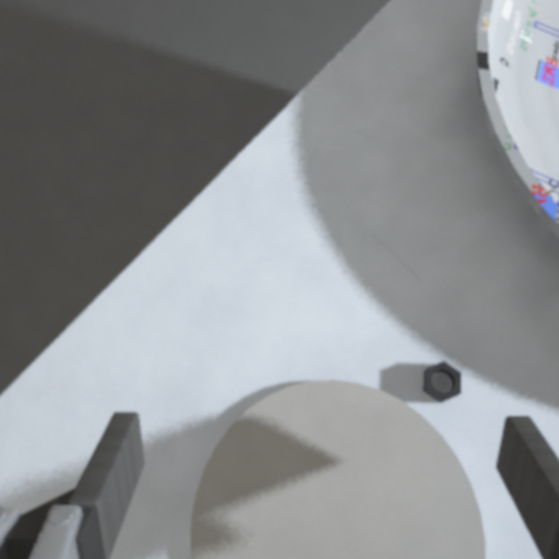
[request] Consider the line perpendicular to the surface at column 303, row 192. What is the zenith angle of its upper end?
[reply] Approximately 0 deg.
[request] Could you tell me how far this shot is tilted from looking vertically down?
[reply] Approximately 21 deg.
